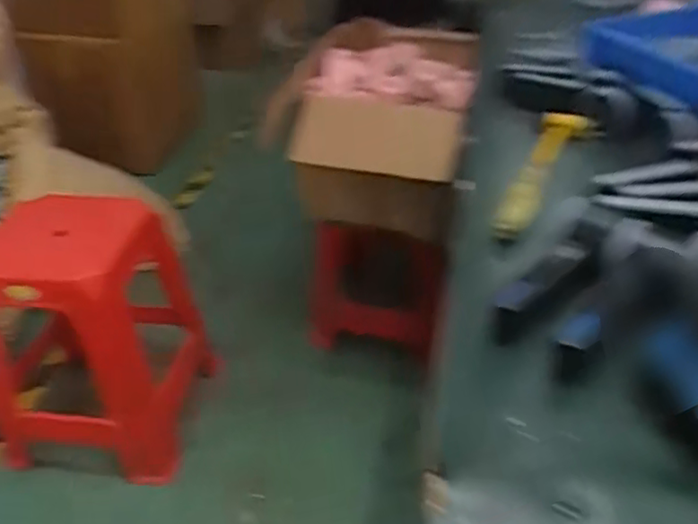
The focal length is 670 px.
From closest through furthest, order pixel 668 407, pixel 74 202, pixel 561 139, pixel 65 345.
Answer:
pixel 668 407
pixel 561 139
pixel 74 202
pixel 65 345

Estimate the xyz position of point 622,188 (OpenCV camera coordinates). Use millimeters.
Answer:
(254, -68, 619)

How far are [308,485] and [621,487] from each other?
1.060m

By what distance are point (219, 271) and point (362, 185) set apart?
0.568 metres

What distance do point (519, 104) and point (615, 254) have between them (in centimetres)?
37.7

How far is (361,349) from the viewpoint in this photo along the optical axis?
1.510 meters

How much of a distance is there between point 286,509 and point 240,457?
0.490 ft

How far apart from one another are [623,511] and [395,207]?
745mm

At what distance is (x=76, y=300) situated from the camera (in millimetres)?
1141

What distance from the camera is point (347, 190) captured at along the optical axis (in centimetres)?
111.7

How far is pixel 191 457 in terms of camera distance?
141.4cm

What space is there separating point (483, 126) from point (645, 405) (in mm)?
591

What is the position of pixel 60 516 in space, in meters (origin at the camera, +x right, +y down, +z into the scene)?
(-0.559, 0.493, 1.289)

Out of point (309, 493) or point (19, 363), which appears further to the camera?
point (19, 363)

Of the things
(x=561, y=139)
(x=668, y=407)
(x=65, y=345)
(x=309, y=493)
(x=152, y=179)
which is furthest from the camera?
(x=152, y=179)

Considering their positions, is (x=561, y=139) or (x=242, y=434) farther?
(x=242, y=434)

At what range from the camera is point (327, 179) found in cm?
111.6

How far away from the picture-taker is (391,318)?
55.49 inches

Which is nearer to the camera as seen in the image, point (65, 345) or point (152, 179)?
point (65, 345)

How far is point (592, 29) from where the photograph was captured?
0.882 meters

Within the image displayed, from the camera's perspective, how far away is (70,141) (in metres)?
2.485

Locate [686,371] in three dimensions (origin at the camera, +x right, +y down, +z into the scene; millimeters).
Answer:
(226, 73, 445)

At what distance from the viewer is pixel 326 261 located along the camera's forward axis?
54.47 inches
